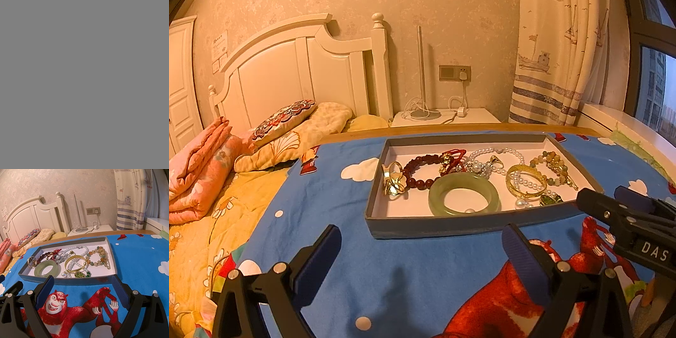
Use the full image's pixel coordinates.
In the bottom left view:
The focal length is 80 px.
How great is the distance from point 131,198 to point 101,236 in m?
0.59

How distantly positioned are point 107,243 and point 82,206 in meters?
0.85

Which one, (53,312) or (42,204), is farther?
(42,204)

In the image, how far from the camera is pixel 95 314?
11.3 cm

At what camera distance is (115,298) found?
131 millimetres

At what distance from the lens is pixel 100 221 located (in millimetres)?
980

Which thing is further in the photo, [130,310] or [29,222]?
[29,222]

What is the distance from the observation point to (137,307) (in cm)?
4.6

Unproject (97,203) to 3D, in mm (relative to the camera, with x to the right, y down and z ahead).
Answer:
(160, -618, 854)

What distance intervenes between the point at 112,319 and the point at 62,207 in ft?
3.51

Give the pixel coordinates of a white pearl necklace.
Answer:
(85, 252)

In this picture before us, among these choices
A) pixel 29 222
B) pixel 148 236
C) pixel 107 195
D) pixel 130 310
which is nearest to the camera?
pixel 130 310

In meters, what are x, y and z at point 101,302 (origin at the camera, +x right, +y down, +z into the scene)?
(0.033, 0.094, 0.130)

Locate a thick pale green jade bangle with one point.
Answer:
[47,269]

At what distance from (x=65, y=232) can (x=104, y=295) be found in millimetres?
1023

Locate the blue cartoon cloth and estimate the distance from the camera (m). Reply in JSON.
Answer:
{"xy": [141, 260], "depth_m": 0.194}

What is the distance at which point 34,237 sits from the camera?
83.9cm

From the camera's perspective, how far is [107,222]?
979 mm

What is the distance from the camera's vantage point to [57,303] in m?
0.14

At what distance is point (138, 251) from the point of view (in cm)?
22.6

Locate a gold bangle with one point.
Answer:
[75,262]

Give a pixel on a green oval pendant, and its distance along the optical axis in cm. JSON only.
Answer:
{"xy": [79, 274], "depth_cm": 18.8}
